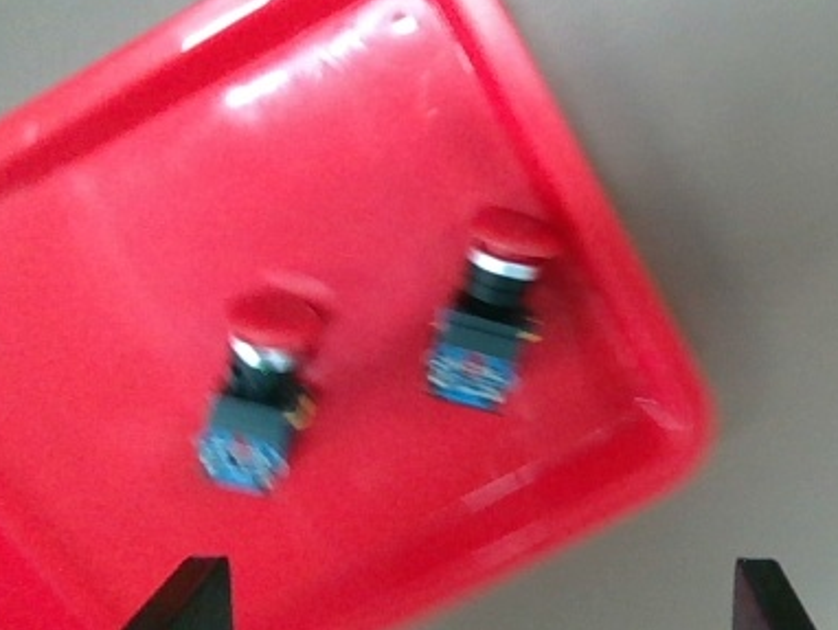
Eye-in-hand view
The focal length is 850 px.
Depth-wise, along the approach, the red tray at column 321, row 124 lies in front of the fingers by 0.20 metres.
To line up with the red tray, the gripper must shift left.
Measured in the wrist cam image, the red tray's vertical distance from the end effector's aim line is 0.10 metres up.
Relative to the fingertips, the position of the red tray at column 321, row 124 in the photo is higher.
